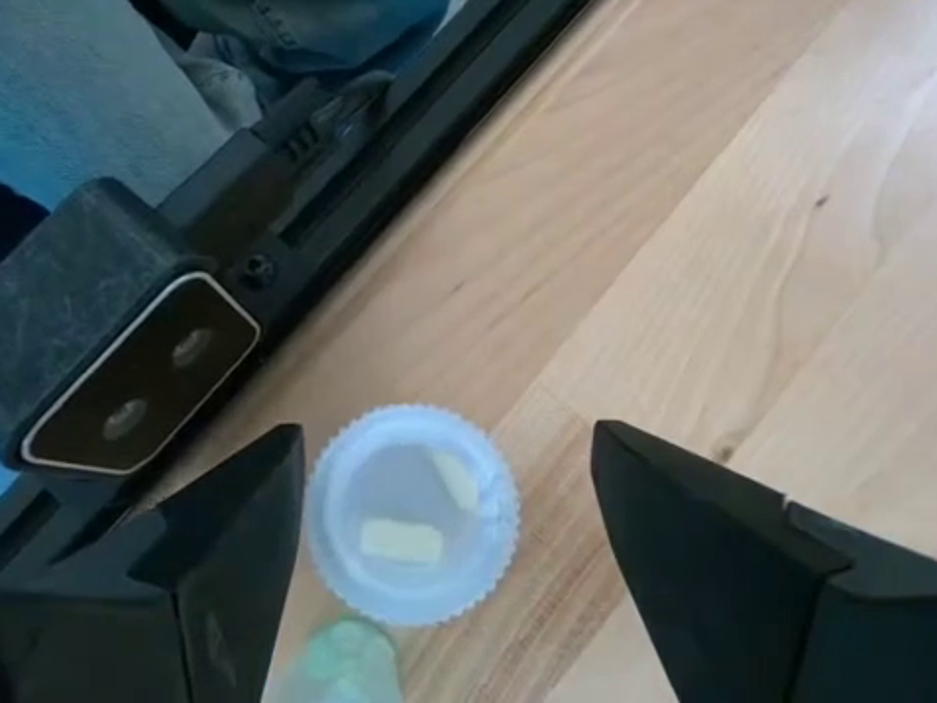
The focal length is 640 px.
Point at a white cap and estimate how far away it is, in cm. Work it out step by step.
Pixel: (411, 505)
Edge pixels: (411, 405), (411, 625)
Size in the image = 625 - 405 = 220 px
Physical size ~ 3.2 cm
Depth = focal length * physical size / size in the image = 640 * 3.2 / 220 = 9.3 cm
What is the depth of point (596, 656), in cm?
14.5
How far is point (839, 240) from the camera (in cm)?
16.0
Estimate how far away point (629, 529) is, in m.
0.096
